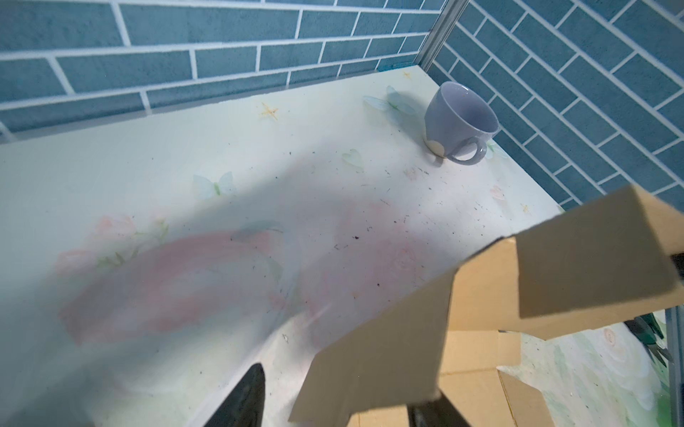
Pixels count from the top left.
- side shift to align with the lilac mug: right by 0.204 m
- the lilac mug distance from lens: 0.368 m
